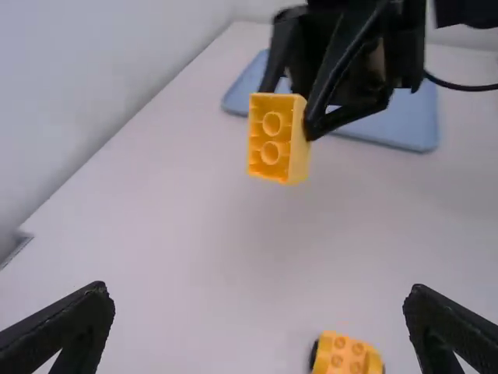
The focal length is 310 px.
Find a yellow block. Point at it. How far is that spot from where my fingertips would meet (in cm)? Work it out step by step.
Where the fingertips would meet: at (257, 300), depth ≈ 9.5 cm
Yellow block: at (277, 147), depth ≈ 15.6 cm
Forward = object depth − fingertip depth = 15.6 − 9.5 = 6.1 cm
Right of the fingertips ≈ 1.1 cm
Down from the fingertips ≈ -5.6 cm
Straight-line distance = √(forward² + right² + down²) = √(6.1² + 1.1² + (-5.6)²) = 8.4 cm
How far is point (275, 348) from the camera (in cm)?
29.4
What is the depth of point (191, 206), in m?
0.41
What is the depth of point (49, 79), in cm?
41.7
